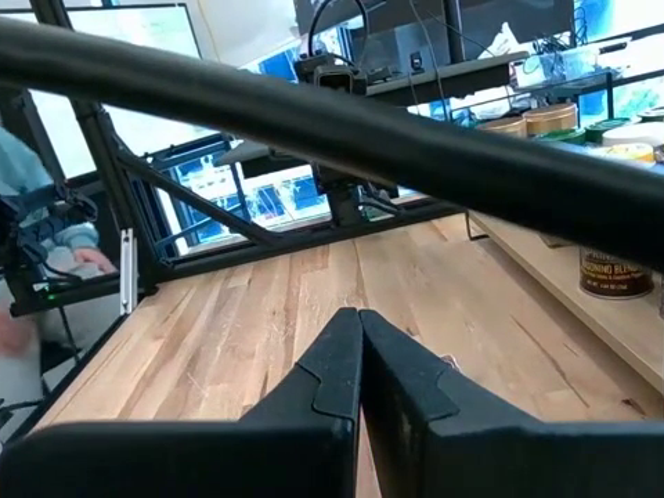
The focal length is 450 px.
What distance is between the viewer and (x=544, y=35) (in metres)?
2.766

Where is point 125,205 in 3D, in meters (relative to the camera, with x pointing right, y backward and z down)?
(-0.349, -0.744, -0.073)

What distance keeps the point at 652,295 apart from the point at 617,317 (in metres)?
0.037

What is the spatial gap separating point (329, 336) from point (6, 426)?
494mm

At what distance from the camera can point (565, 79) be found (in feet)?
8.386

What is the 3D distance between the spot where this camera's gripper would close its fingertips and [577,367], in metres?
0.315

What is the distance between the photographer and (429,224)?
737 mm

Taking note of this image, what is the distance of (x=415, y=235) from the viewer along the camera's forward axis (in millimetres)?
711

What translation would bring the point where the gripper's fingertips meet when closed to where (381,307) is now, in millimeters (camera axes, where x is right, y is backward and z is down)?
(49, -410, 49)

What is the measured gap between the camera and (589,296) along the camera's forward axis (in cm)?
36.1

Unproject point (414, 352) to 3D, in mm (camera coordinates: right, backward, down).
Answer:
(15, -81, 19)

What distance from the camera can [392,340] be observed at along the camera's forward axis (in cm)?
8.6

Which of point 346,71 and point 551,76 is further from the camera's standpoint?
point 551,76

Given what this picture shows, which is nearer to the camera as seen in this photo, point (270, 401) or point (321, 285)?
point (270, 401)

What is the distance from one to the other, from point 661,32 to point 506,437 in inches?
144.80

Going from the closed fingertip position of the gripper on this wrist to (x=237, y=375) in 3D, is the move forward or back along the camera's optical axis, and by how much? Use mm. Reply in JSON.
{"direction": "forward", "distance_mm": 346}

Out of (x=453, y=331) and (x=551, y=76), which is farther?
(x=551, y=76)

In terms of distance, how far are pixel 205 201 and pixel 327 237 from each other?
0.216 m

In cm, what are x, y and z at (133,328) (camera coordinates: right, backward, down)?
(-28.3, -62.8, 11.4)

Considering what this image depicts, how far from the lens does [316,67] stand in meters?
0.607

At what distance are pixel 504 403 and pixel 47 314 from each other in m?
0.949

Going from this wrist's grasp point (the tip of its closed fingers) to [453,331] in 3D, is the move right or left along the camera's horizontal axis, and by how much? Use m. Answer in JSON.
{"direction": "right", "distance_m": 0.110}

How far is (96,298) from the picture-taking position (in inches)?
31.94

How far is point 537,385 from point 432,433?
13.15 inches

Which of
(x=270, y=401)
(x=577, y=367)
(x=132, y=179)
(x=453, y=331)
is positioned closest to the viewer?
(x=270, y=401)

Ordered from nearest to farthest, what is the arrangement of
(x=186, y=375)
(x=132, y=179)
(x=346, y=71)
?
(x=186, y=375) < (x=346, y=71) < (x=132, y=179)

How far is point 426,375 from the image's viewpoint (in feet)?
0.234
